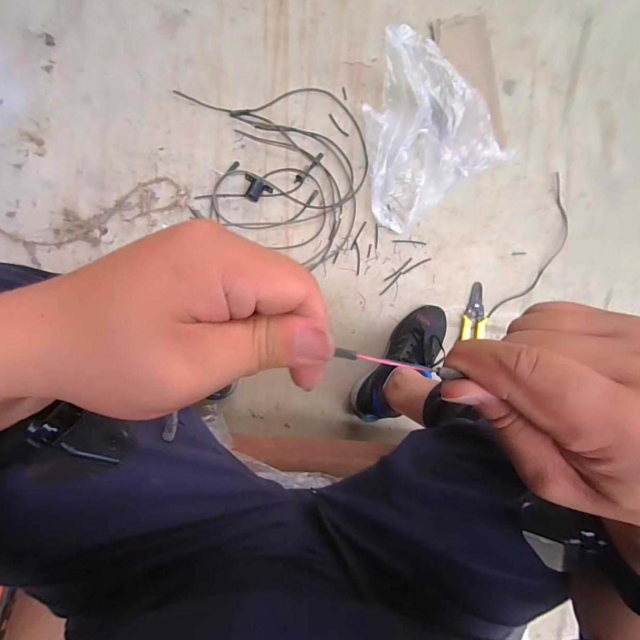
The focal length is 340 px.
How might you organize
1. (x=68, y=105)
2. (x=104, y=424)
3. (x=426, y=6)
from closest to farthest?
(x=104, y=424), (x=68, y=105), (x=426, y=6)

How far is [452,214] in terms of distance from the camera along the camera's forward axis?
762mm

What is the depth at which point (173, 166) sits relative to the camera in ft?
2.27

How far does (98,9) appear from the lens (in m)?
0.65

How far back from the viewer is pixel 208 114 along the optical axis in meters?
0.69

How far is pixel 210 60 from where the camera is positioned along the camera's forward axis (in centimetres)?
68.6

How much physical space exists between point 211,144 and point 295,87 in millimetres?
207

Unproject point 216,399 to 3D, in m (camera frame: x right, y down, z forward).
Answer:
(-0.198, 0.151, 0.657)

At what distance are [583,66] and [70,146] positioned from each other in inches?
44.09

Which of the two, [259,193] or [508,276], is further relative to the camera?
[508,276]

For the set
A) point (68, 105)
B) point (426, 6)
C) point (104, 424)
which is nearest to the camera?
point (104, 424)

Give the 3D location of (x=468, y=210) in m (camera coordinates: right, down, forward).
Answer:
(0.330, -0.243, 0.767)

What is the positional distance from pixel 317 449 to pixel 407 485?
0.869 feet

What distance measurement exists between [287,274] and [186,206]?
65.0 centimetres

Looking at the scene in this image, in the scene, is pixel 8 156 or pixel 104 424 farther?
pixel 8 156

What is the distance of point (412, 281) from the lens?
0.77m

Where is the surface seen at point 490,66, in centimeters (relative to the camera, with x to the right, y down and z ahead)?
(36.8, -54.9, 74.8)

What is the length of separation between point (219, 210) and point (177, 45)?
1.070 ft

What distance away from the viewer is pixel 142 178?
684 mm

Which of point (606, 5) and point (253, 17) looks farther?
point (606, 5)

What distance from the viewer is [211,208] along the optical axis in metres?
0.70

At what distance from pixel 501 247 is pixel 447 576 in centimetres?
68.4

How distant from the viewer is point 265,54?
693 millimetres
